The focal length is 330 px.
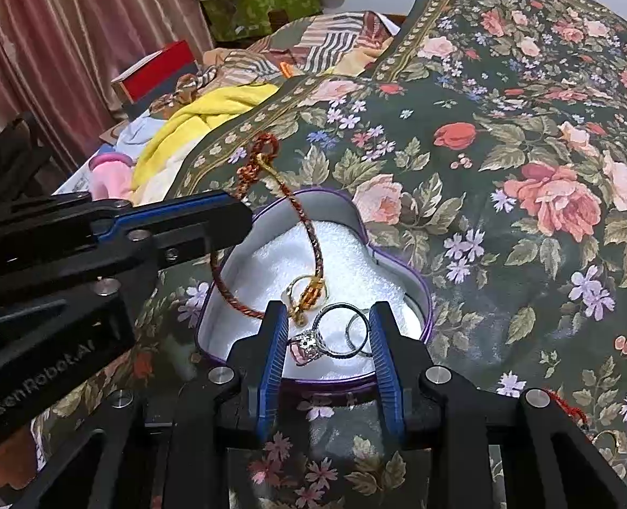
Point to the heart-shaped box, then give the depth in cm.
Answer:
(388,260), 14.6 cm

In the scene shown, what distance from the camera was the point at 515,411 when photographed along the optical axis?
6.5 cm

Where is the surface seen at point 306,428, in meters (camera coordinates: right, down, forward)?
(-0.004, 0.079, 0.137)

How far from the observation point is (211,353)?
132 millimetres

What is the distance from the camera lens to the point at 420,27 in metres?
0.42

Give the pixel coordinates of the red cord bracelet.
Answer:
(315, 252)

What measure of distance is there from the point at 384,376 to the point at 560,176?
16.1 cm

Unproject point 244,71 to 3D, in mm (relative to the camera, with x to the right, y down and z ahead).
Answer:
(-168, -433, 698)

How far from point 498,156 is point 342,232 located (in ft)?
0.35

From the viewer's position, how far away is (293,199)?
16.8 cm

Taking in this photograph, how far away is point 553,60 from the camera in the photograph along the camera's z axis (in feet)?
1.13

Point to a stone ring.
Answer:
(313, 343)

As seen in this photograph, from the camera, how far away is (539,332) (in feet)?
0.42

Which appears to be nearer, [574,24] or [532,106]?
[532,106]

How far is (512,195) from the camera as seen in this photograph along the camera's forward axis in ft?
0.51

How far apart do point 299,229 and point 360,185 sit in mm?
58

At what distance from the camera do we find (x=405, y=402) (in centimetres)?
7.3

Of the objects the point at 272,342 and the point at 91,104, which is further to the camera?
the point at 91,104

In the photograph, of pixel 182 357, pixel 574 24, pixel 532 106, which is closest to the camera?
pixel 182 357

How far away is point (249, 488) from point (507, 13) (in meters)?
0.67
